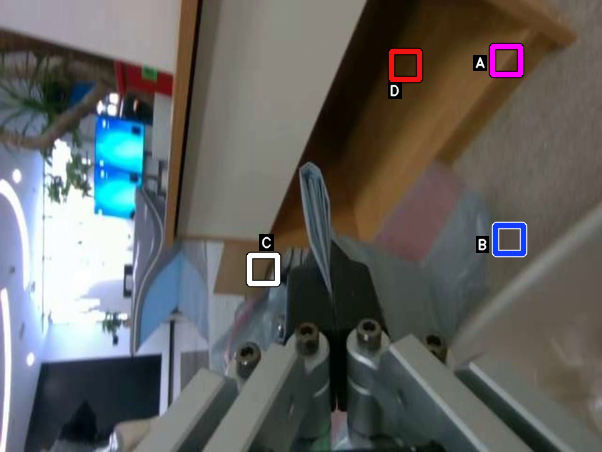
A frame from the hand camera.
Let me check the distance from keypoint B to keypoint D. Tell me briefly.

approx 28.0 cm

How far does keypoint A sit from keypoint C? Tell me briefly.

That's roughly 98.3 cm.

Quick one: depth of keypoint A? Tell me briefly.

Keypoint A sits about 39.3 cm away.

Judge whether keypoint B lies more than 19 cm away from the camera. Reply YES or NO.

YES

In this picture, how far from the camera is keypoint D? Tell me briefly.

It's 54.7 cm away.

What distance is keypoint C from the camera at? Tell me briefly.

Keypoint C sits about 123.4 cm away.

